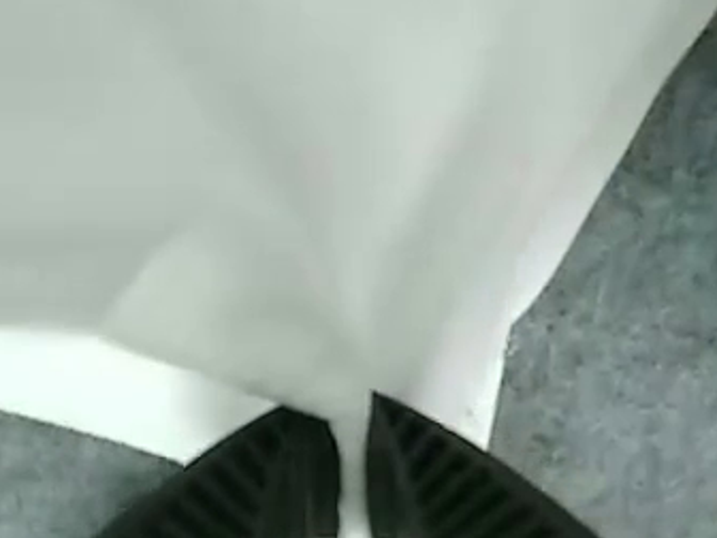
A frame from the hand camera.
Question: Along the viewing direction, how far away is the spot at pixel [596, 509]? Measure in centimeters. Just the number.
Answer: 18.8

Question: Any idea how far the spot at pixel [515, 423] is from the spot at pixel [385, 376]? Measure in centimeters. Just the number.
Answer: 3.9

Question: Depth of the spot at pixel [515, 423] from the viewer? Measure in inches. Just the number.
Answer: 6.8

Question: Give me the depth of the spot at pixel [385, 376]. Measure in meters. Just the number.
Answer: 0.143

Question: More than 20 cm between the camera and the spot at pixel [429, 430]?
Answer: nope

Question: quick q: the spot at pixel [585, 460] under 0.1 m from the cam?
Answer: nope

